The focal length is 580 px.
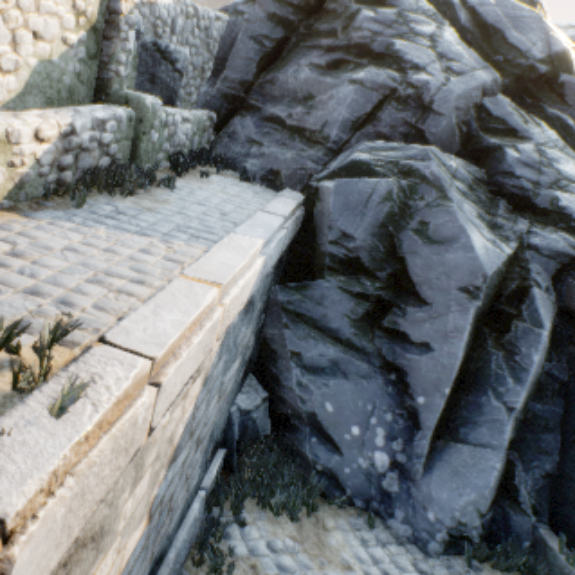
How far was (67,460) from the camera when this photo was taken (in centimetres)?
238

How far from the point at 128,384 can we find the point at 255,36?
10.1m

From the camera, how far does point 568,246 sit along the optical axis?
871 cm

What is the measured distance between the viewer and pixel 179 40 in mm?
10841

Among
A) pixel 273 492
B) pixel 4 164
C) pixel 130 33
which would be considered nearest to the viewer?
pixel 4 164

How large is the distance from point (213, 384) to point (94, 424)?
10.3ft

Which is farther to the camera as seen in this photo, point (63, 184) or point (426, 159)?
point (426, 159)

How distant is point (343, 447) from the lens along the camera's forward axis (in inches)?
321

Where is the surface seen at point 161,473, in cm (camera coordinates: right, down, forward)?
(-99, 141, 443)

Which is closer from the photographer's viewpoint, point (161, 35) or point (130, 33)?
point (130, 33)

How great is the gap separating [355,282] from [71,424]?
6.32m

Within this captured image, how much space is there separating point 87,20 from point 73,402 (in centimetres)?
664

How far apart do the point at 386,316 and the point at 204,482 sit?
339 centimetres

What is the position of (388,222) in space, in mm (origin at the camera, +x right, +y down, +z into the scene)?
(1378, -955, 8489)

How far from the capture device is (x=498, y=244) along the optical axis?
850 centimetres

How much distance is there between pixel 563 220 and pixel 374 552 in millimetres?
5327

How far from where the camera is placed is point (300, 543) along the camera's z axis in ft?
23.5

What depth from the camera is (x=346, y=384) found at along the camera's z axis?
27.0 ft

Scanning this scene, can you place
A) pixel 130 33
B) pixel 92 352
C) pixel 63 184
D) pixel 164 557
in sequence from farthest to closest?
pixel 130 33 > pixel 63 184 > pixel 164 557 > pixel 92 352

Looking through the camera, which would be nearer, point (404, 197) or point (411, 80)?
point (404, 197)

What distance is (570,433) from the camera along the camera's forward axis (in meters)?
8.42

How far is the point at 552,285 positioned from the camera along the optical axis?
881 cm

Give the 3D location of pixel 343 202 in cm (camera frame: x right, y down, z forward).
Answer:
(74, -122, 831)
